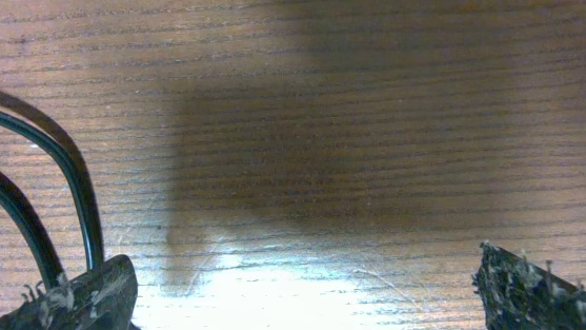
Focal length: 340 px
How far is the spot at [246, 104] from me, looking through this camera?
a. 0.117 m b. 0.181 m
a
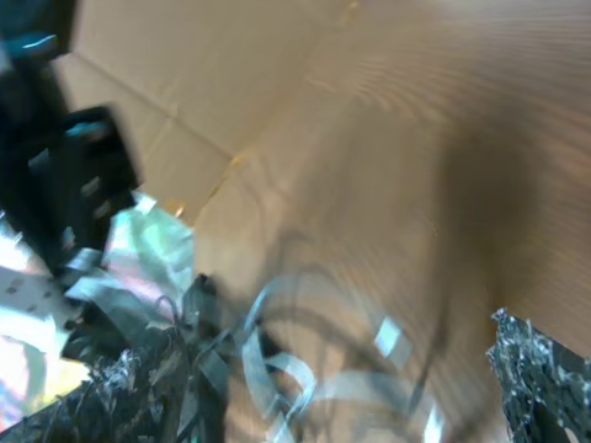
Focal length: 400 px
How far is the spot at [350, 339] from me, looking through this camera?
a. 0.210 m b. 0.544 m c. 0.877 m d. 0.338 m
d
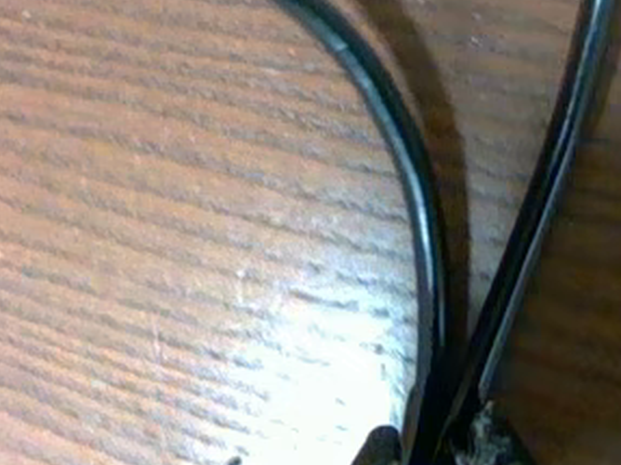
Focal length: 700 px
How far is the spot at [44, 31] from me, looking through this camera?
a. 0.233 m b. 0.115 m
b
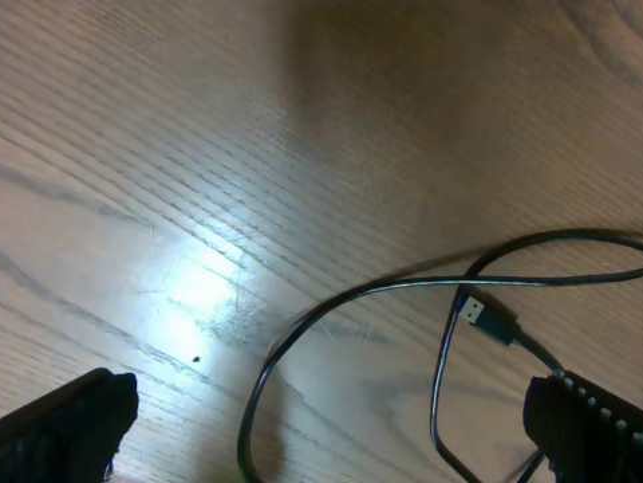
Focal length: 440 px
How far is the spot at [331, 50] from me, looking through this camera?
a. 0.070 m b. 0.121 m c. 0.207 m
c
